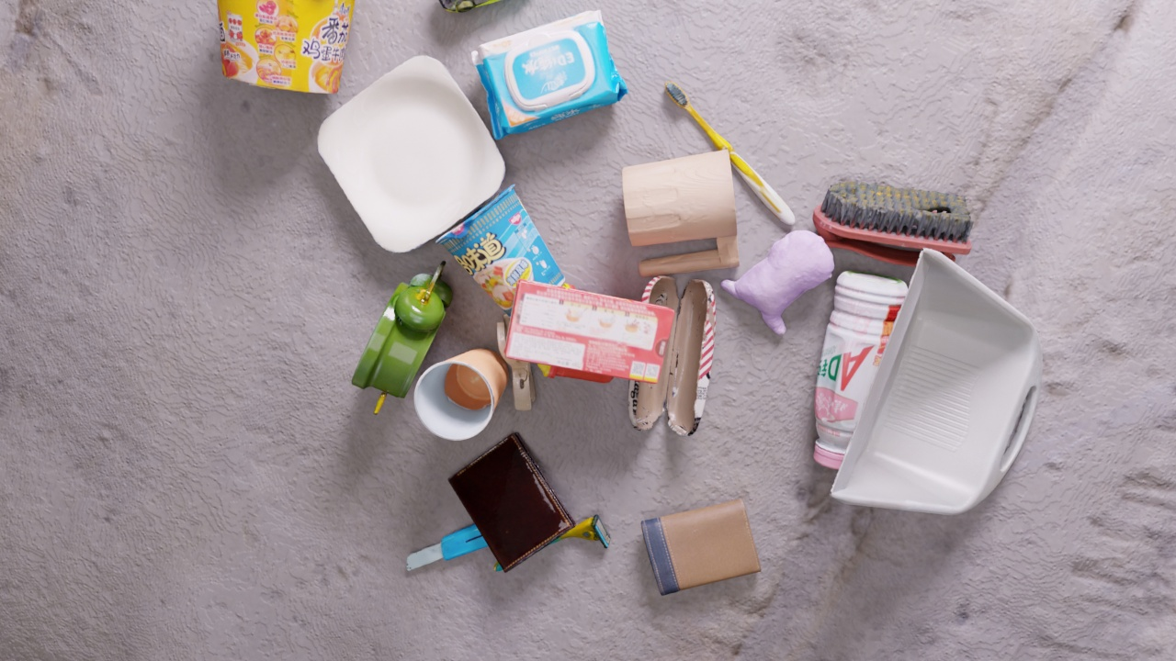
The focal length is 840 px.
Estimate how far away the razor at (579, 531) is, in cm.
93.0
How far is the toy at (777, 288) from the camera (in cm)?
84.1
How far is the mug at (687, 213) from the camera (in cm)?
83.6
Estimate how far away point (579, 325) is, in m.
0.795
